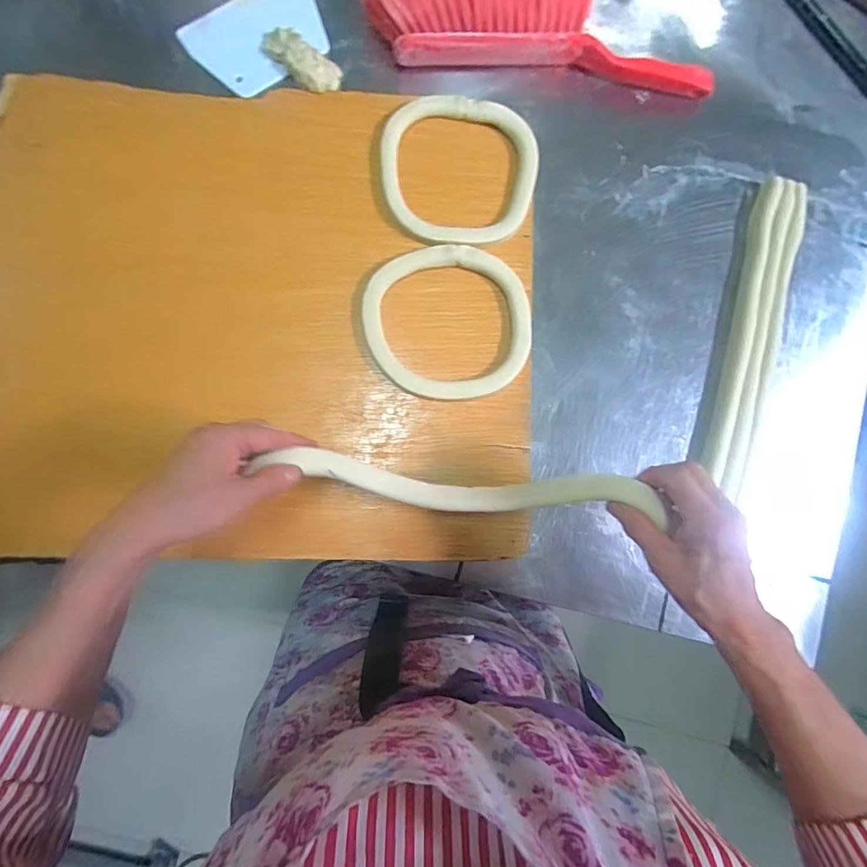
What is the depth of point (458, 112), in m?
0.502
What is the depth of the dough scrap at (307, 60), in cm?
51.2
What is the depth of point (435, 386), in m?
0.495
